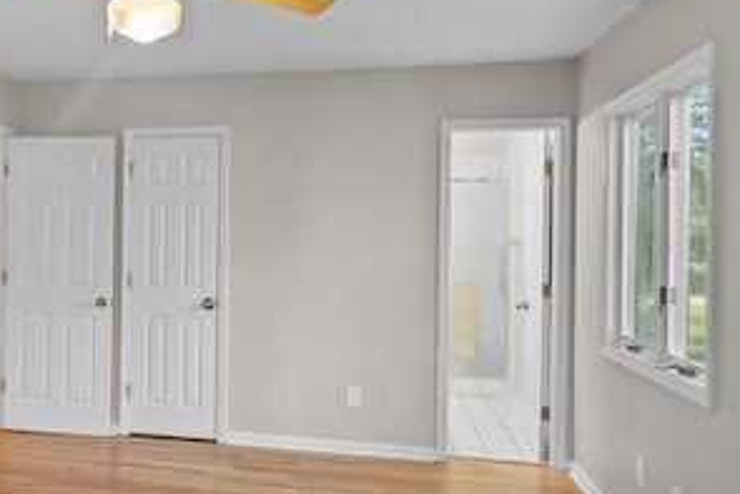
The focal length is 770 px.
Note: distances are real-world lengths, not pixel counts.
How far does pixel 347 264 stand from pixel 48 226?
1.96m

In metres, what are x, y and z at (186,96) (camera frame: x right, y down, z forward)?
(-1.19, -0.97, 4.83)

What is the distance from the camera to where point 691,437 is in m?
3.02

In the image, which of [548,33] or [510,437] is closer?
[548,33]

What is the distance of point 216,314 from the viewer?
15.7ft

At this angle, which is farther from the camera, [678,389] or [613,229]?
[613,229]

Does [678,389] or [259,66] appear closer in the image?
[678,389]

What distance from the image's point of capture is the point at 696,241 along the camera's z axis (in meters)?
3.20

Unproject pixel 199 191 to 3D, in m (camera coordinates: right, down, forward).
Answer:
(-1.10, -0.35, 4.80)

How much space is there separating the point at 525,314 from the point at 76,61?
4.25 m

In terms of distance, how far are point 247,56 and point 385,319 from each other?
1772 millimetres

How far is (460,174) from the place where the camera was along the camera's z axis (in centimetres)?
776

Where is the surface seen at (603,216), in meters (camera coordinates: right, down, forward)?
(1.11, -0.15, 4.13)

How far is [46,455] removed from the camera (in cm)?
428

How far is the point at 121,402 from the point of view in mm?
4810

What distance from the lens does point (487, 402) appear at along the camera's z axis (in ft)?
23.0

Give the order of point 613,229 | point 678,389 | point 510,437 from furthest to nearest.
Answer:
point 510,437, point 613,229, point 678,389

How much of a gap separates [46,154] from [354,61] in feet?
6.80

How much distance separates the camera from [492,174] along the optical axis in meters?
7.68

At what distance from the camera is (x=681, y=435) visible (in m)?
3.11

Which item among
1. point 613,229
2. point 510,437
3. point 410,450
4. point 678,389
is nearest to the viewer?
point 678,389

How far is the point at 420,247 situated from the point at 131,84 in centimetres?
213

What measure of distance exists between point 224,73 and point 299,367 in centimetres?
191
